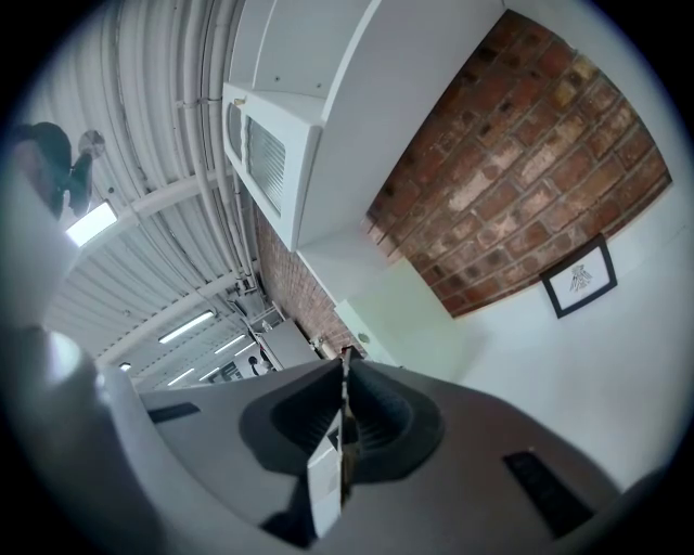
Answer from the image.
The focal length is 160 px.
Depth of the spot at (479, 279) from the viewer (centimetres)?
Answer: 39.7 centimeters
The spot at (356, 183) — depth (centimetres)?
Answer: 34.2 centimeters
Tell me the distance from the viewpoint to the spot at (331, 341). In centimetres, please.
Answer: 165.3 centimeters
How far is the spot at (331, 341) to the spot at (316, 217) (centimetres)?
Answer: 153.1 centimeters
